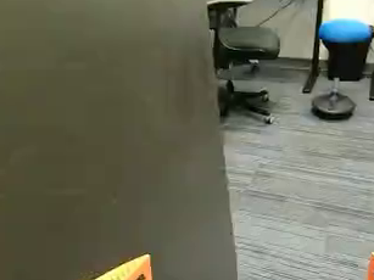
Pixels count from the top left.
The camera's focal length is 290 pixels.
Input: Checking: how far is the spot at pixel (198, 214) from my camera right now? Use a full sentence.
Output: The depth at the spot at pixel (198, 214) is 0.53 meters.
Input: how far between the blue-topped stool at (345, 32) and the spot at pixel (230, 149)
Use a full sentence.
Output: A straight line from the blue-topped stool at (345, 32) to the spot at pixel (230, 149) would be 0.97 meters long.
Input: camera to the blue-topped stool at (345, 32) distance pls
Use a full sentence.
Output: The depth at the blue-topped stool at (345, 32) is 1.70 meters.
Input: Is the spot at pixel (156, 135) less than 0.29 meters away from where the picture was taken? (Y/N)
Output: N
Input: Say which is more distant from the camera: the spot at pixel (221, 172) or the spot at pixel (287, 121). Use a full sentence.
Output: Of the spot at pixel (221, 172) and the spot at pixel (287, 121), the more remote from the camera is the spot at pixel (287, 121).
Input: Please report the distance between the lens and the spot at pixel (230, 149). Use a full sentence.
Output: The depth at the spot at pixel (230, 149) is 1.89 meters.
Input: How far off is the spot at pixel (283, 226) from whoever took this picture? Use a full sentence.
Output: The camera sees the spot at pixel (283, 226) at a depth of 1.25 meters.
